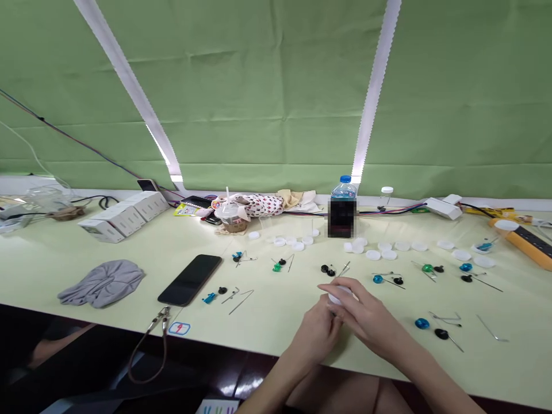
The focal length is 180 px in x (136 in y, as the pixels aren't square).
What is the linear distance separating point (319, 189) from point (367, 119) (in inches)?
12.78

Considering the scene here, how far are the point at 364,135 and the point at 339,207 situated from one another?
0.327 meters

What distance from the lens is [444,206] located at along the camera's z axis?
55.5cm

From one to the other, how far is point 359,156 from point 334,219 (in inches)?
12.04

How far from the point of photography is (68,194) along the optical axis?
3.521ft

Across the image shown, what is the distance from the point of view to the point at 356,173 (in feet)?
2.076

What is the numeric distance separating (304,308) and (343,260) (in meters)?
0.180

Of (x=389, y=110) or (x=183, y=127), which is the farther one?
(x=183, y=127)

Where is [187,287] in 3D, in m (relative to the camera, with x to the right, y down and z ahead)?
(-0.210, 0.256, 0.452)

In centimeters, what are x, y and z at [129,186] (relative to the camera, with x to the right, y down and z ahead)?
(-78.5, -14.5, 104.4)

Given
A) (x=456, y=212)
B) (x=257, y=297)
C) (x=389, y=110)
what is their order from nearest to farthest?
1. (x=257, y=297)
2. (x=389, y=110)
3. (x=456, y=212)

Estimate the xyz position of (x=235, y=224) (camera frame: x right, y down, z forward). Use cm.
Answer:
(-13.1, 7.8, 61.5)

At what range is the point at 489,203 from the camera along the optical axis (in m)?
0.627

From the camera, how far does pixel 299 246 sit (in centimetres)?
53.9

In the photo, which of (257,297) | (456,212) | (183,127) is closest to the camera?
(257,297)

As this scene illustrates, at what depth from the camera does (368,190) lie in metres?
0.643

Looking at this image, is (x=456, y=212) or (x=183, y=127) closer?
(x=456, y=212)

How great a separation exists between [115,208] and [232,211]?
0.467 meters

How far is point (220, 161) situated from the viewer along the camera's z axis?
2.419 feet

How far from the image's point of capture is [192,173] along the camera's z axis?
2.604 feet

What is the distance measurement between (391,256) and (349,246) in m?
0.110

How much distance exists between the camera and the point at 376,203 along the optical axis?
64.8 cm

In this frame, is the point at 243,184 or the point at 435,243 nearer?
the point at 435,243
